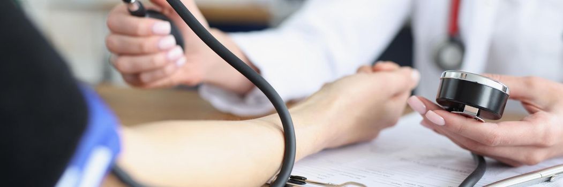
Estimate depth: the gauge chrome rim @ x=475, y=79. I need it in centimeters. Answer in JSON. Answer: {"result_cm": 69.3}
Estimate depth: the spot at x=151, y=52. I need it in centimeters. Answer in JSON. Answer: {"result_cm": 92.9}
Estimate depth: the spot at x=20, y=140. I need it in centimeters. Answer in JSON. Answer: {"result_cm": 45.4}
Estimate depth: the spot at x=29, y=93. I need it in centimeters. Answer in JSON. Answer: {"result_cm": 45.5}
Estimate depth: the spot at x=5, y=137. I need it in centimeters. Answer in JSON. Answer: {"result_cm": 45.2}
